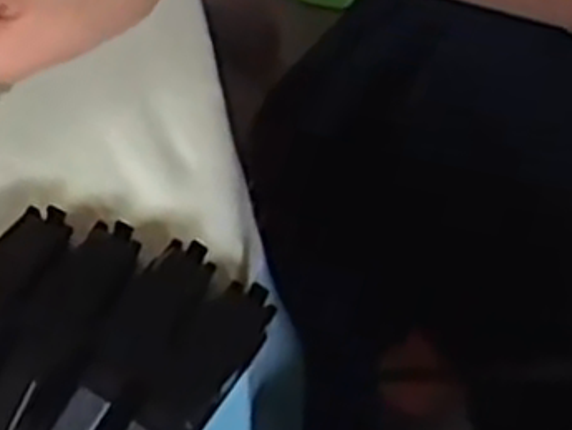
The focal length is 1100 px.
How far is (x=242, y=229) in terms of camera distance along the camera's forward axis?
0.347 meters

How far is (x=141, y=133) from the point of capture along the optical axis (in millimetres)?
351

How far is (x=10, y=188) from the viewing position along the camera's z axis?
0.340 metres

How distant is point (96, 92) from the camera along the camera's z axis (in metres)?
0.351

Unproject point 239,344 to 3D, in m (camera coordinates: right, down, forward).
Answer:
(-0.014, 0.037, 0.320)

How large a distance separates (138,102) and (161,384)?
0.097 m

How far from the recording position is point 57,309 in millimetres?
311

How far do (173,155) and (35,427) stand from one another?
3.82 inches

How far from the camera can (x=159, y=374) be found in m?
0.306

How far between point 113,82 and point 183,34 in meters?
0.031

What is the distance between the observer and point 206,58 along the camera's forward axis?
0.367 meters

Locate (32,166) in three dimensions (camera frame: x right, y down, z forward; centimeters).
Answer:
(-8.1, -1.5, 34.4)

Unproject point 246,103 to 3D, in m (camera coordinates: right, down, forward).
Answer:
(-0.026, -0.072, 0.711)

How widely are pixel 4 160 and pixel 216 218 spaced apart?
0.230 ft

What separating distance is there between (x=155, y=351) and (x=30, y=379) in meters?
0.036

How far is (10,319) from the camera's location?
12.07 inches

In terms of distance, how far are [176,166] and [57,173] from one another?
3.8 centimetres

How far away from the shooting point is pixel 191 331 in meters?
0.318
